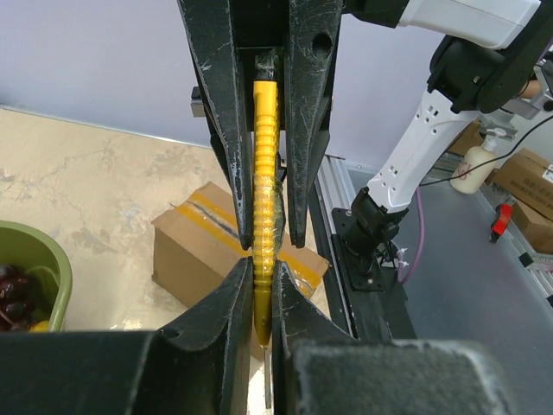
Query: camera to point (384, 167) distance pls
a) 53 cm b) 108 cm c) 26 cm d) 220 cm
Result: a
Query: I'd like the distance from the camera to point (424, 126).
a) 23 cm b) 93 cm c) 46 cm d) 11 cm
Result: c
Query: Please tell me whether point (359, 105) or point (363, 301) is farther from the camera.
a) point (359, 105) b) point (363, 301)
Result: a
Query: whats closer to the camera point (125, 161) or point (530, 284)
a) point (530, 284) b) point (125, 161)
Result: b
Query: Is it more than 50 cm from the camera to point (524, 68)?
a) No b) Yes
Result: a
